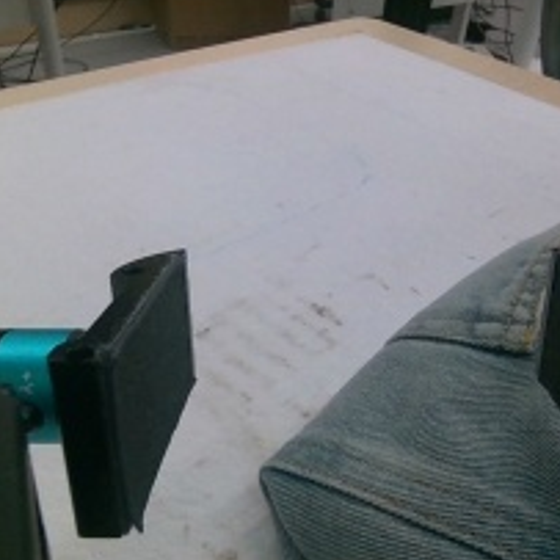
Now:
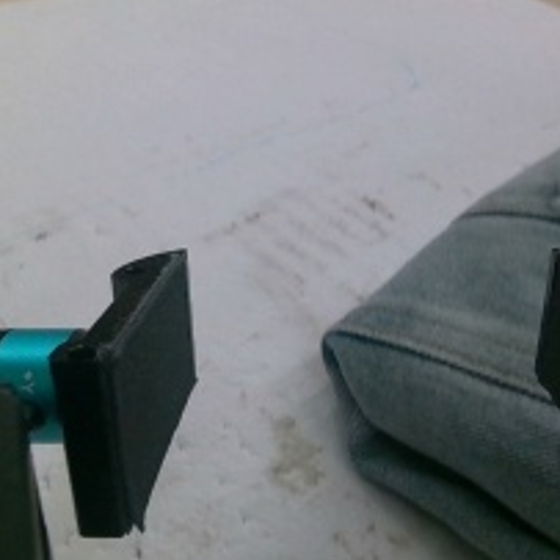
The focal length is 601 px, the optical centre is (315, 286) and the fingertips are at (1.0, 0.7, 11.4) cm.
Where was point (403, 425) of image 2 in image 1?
out of view
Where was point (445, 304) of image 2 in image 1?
[373, 439]
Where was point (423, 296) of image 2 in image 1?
[352, 430]
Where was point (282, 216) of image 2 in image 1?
[231, 329]
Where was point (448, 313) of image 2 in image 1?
[375, 449]
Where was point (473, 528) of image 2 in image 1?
out of view
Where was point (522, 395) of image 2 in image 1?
[442, 539]
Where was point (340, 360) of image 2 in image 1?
[274, 497]
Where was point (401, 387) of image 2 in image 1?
[330, 527]
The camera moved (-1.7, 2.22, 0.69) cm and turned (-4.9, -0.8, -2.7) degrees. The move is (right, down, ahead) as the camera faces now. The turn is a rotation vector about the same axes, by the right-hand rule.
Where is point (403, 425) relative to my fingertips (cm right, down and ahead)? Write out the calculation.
Match in image 1: out of view, so can't triangulate
Depth ≈ 14.4 cm
Right of the camera = (x − centre x) × depth ÷ focal length = (403 − 315) × 14.4 ÷ 601 = 2.1 cm
Down from the camera = (y − centre y) × depth ÷ focal length = (425 − 286) × 14.4 ÷ 601 = 3.3 cm
Offset = (right, down, depth) − fingertips = (2.1, 3.3, 14.4) − (1.0, 0.7, 11.4) = (1.1, 2.6, 3.0) cm
Is that point where the fingertips would close? no
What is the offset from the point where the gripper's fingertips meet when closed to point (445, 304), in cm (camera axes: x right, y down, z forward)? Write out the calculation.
Match in image 1: (373, 439)
Lens distortion: small
With the camera's turn undone = (373, 439) rotated by (4.9, 0.8, 2.7) degrees = (374, 388)
Shift in y = 388 − 304 = 84 px
Pixels from centre = 388 − 286 = 102 px
Depth = (focal length × move down − pixels from centre × move ahead) ÷ shift = (601 × 2.22 − 102 × 0.69) ÷ 84 = (1334.22 − 70.38) ÷ 84 = 1263.84 ÷ 84 = 15.0 cm
Right of the camera = (x − centre x) × depth ÷ focal length = (445 − 315) × 15.0 ÷ 601 = 3.2 cm
Down from the camera = (y − centre y) × depth ÷ focal length = (304 − 286) × 15.0 ÷ 601 = 0.4 cm
Offset = (right, down, depth) − fingertips = (3.2, 0.4, 15.0) − (1.0, 0.7, 11.4) = (2.2, -0.3, 3.6) cm
Is that point where the fingertips would close? no
